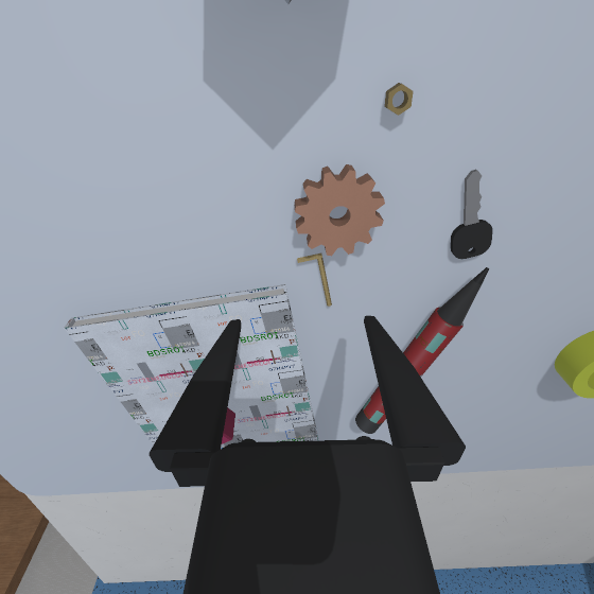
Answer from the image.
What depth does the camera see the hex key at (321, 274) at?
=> Approximately 0.187 meters.
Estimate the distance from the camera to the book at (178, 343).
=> About 0.203 meters.
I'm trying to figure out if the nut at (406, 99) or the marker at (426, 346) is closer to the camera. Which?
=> Closer: the nut
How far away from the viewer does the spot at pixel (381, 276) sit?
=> Somewhere near 0.193 meters.
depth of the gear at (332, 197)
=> I'd estimate 0.155 meters.
